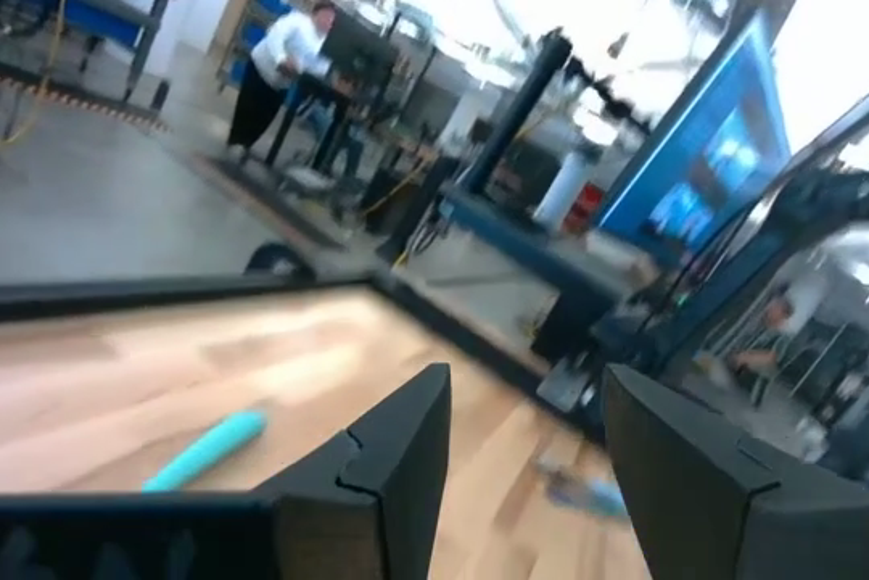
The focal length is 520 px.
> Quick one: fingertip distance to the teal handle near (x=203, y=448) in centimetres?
27.0 centimeters.
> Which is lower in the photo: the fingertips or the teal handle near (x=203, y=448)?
The teal handle near (x=203, y=448).
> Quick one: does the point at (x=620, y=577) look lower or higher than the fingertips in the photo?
Lower.
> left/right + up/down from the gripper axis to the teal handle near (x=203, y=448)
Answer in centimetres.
Left 17.4 centimeters, then down 13.3 centimeters.
